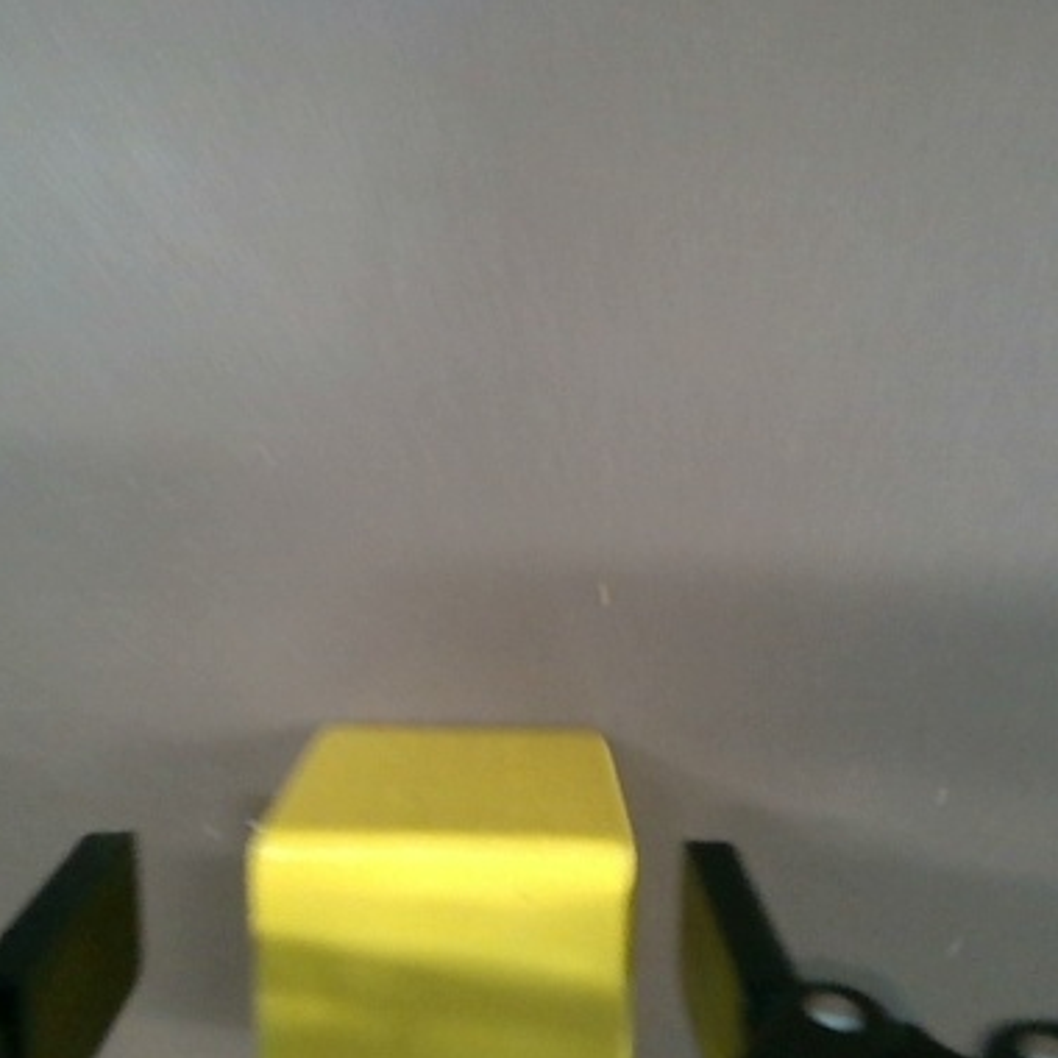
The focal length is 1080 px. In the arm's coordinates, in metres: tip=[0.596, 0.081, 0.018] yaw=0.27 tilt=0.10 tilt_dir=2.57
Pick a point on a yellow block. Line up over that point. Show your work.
Yellow block: at (441, 934)
Where the gripper would land: (417, 880)
Offset right in the picture ≈ 0.006 m
Offset up in the picture ≈ 0.003 m
Picture right, in the arm's axes = (cos(yaw), sin(yaw)) = (cos(0.27), sin(0.27)) = (0.964, 0.267)
Picture up, in the arm's axes = (-sin(yaw), cos(yaw)) = (-0.267, 0.964)
Move = offset right × picture right + offset up × picture up = 0.006 × (0.964, 0.267) + 0.003 × (-0.267, 0.964) = (0.005, 0.004) m
Target = tip + move = (0.596, 0.081) + (0.005, 0.004) = (0.601, 0.085) m
Length of the move = √(0.005² + 0.004²) = 0.006 m
Lined up before the move (within 0.02 m)? 0.006 < 0.02, so yes
